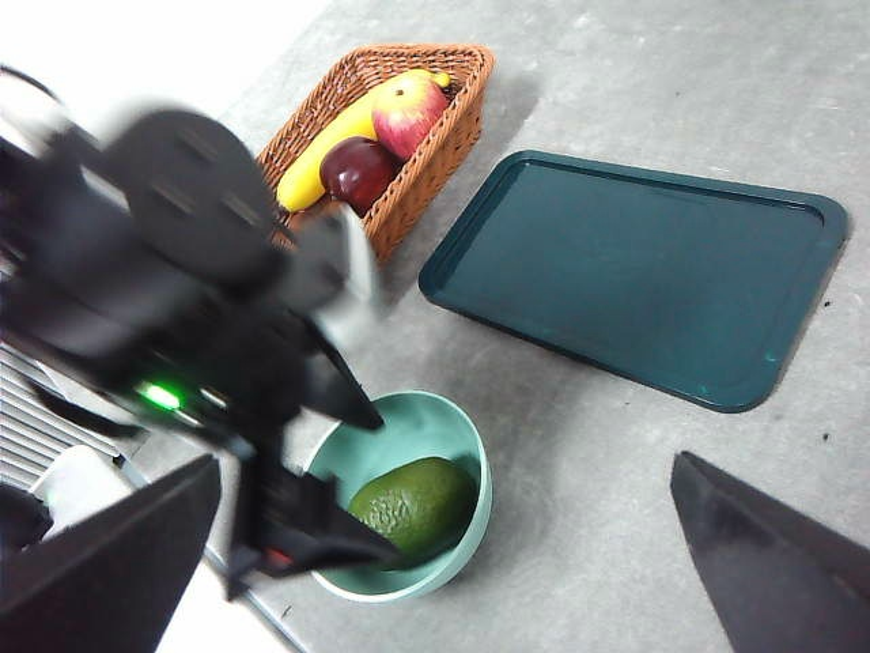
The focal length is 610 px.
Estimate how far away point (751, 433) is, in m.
0.338
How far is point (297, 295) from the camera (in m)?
0.243
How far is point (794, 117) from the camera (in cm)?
44.6
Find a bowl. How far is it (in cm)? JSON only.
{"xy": [462, 456], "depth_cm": 38.1}
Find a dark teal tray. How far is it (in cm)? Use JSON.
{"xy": [639, 272], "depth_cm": 42.0}
